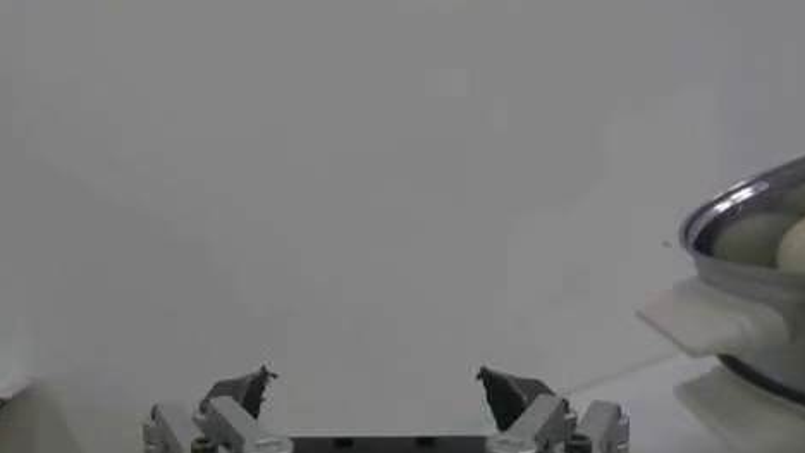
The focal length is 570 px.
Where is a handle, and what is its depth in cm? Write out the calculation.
Location: (711, 321)
Edge pixels: (651, 302), (774, 347)
Span in the image = sqrt((774 - 651)^2 + (347 - 302)^2) = 131 px
Actual span: about 7.1 cm
Depth = focal length * actual span / span in the image = 570 * 7.1 / 131 = 30.9 cm
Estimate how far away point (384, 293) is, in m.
0.67
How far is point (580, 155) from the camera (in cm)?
63.7
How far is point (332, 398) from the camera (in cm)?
70.3
